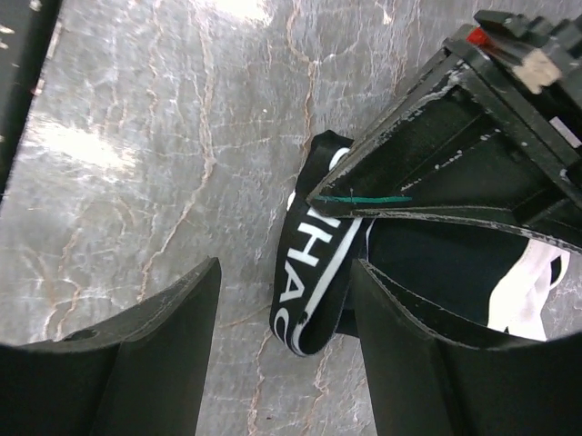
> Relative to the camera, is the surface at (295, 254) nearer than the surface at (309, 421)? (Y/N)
Y
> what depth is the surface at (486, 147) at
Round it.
approx. 12 centimeters
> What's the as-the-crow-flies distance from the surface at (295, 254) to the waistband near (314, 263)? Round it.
approx. 1 centimeter
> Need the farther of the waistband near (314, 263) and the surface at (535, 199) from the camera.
the waistband near (314, 263)
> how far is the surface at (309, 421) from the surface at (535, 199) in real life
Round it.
approx. 18 centimeters
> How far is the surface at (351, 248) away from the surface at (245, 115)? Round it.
approx. 8 centimeters
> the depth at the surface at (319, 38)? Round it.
approx. 16 centimeters
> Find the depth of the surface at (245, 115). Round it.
approx. 16 centimeters
